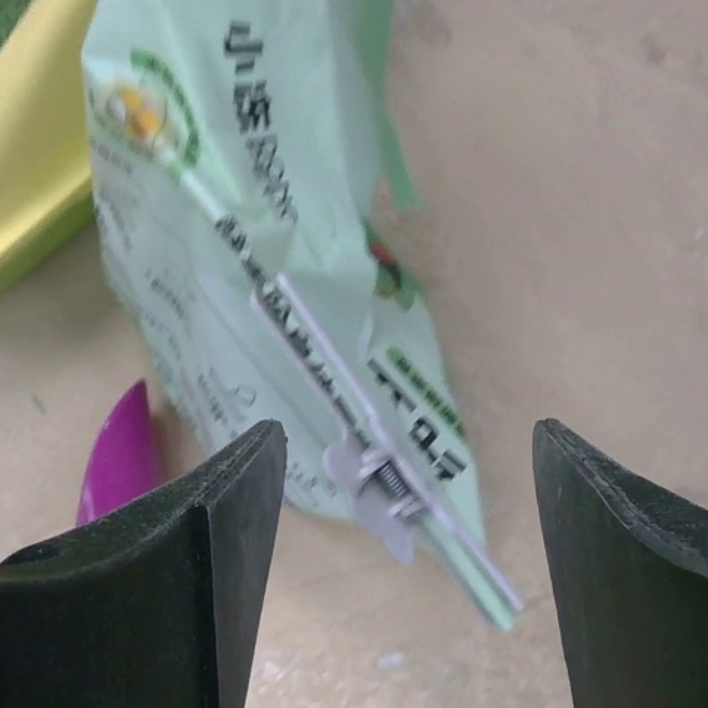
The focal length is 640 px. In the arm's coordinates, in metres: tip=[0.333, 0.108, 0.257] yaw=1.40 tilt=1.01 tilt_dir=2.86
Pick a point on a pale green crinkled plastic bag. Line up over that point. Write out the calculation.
Pale green crinkled plastic bag: pixel (244, 146)
Where the gripper would land: (381, 429)
Gap right in the picture ≈ -0.044 m
Gap up in the picture ≈ 0.089 m
Picture right, in the arm's axes = (cos(yaw), sin(yaw)) = (cos(1.40), sin(1.40)) = (0.170, 0.985)
Picture up, in the arm's axes = (-sin(yaw), cos(yaw)) = (-0.985, 0.170)
Move = gap right × picture right + gap up × picture up = -0.044 × (0.170, 0.985) + 0.089 × (-0.985, 0.170) = (-0.095, -0.028) m
Goal = tip + move = (0.333, 0.108) + (-0.095, -0.028) = (0.238, 0.080) m
Distance to move = √((-0.095)² + (-0.028)²) = 0.099 m
Lined up to begin with (within 0.02 m)? 0.099 ≥ 0.02, so no
